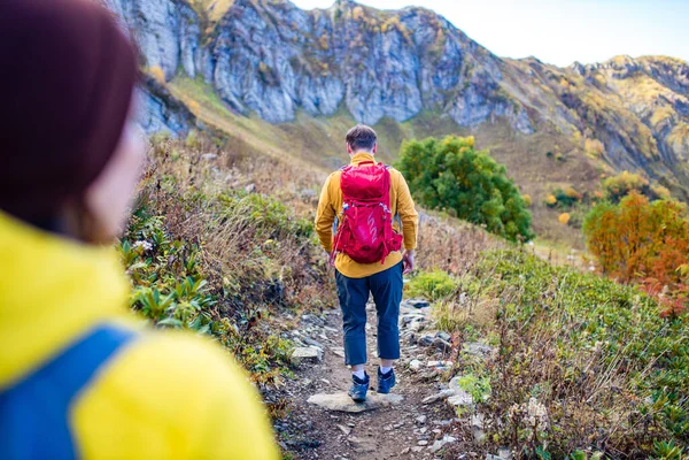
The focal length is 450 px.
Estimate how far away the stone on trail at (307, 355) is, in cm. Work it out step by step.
Edges: (292, 352), (322, 355)
True size ≈ 32.2 cm
Size in pixels = √((322 - 292)² + (355 - 352)²) = 30 px
Depth = focal length · true size / size in pixels = 450 · 32.2 / 30 = 483.0 cm
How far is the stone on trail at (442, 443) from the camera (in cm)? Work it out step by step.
Edges: (430, 450), (454, 437)
True size ≈ 22.0 cm
Size in pixels = √((454 - 430)² + (450 - 437)²) = 27 px
Depth = focal length · true size / size in pixels = 450 · 22.0 / 27 = 366.7 cm
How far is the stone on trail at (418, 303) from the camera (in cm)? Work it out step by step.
Edges: (406, 303), (429, 304)
True size ≈ 34.4 cm
Size in pixels = √((429 - 406)² + (304 - 303)²) = 23 px
Depth = focal length · true size / size in pixels = 450 · 34.4 / 23 = 673.0 cm
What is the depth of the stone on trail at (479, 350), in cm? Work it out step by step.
Edges: (463, 345), (491, 352)
True size ≈ 31.1 cm
Size in pixels = √((491 - 463)² + (352 - 345)²) = 29 px
Depth = focal length · true size / size in pixels = 450 · 31.1 / 29 = 482.6 cm
